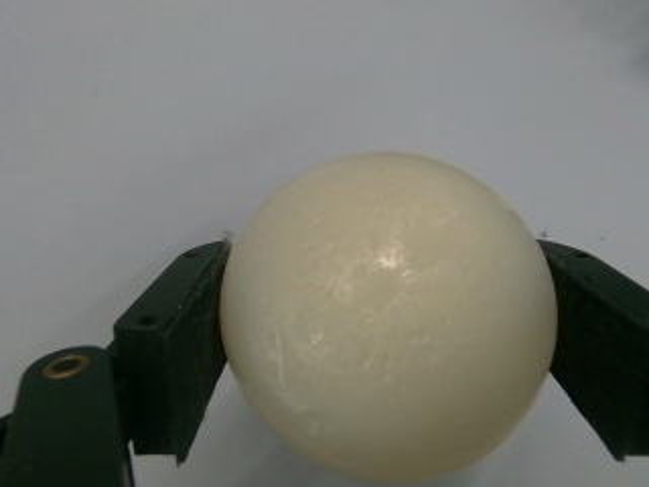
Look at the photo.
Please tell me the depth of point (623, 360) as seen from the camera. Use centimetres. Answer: Estimated at 7.0 cm.
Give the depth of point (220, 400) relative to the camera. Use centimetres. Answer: Somewhere near 13.7 cm.
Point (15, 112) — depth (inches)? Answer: I'd estimate 7.6 in.
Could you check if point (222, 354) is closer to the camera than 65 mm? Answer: no
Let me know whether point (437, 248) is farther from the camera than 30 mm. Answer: yes
